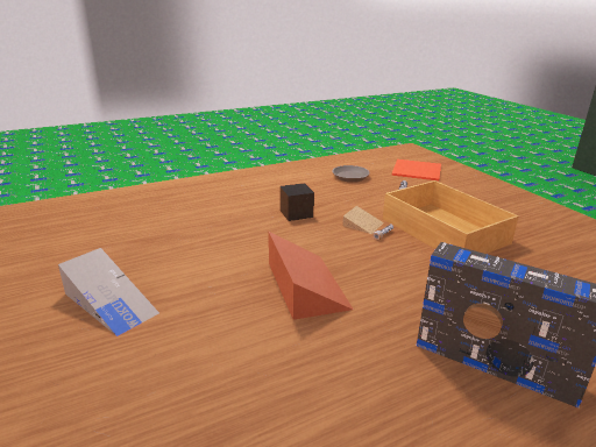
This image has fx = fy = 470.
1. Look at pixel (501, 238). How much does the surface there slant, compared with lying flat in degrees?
90 degrees
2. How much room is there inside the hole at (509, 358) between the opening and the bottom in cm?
2 cm
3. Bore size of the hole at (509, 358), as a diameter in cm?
5 cm
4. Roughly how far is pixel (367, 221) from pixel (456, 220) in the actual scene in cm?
17 cm
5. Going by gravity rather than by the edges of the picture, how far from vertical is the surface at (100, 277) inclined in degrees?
70 degrees
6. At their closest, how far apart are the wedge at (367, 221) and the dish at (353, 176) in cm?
16 cm
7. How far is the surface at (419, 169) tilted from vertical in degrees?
90 degrees
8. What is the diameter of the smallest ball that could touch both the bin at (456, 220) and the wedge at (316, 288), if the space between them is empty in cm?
18 cm
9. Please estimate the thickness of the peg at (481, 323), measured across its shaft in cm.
4 cm
